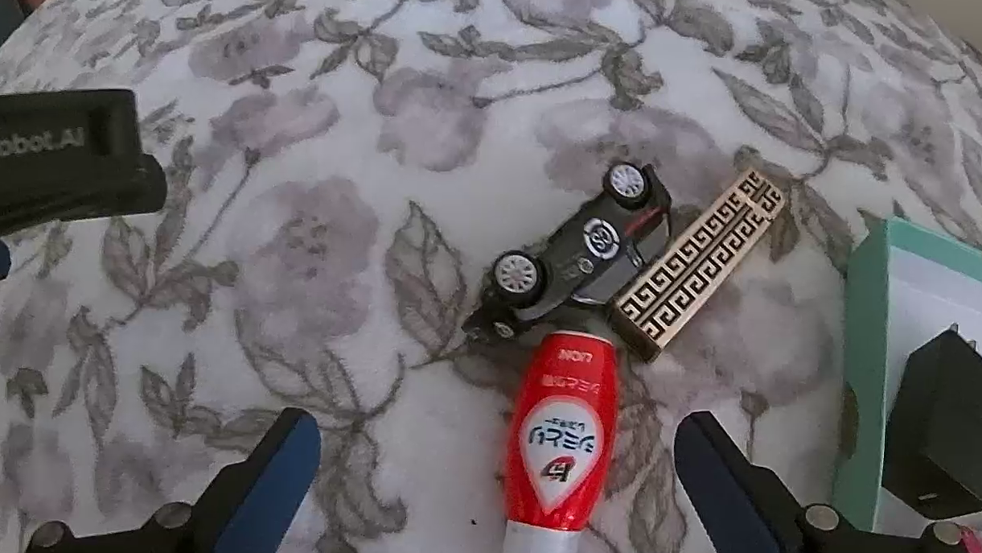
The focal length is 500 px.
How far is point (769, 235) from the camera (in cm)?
16.2
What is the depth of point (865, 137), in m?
0.181
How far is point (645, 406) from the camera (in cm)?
13.9
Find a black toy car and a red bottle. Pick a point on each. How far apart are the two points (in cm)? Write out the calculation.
Black toy car: at (620, 233), depth ~ 13.4 cm
Red bottle: at (566, 403), depth ~ 12.2 cm
Difference across the image ~ 4.7 cm
Depth difference = 13.4 - 12.2 = 1.2 cm
Straight-line distance = sqrt(difference across the image**2 + depth difference**2) = sqrt(4.7**2 + 1.2**2) = 4.9 cm
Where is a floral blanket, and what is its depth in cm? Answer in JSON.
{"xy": [384, 80], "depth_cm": 20.8}
